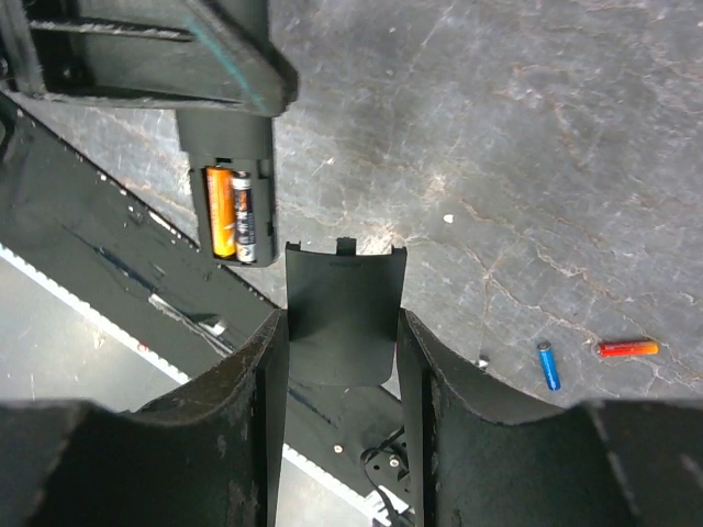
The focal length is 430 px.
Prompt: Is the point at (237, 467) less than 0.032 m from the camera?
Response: no

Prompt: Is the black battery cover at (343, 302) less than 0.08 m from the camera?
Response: no

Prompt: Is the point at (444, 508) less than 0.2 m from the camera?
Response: yes

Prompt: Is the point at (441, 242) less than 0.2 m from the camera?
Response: no

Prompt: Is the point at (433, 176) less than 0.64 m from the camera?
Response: yes

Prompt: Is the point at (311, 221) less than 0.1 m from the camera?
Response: no

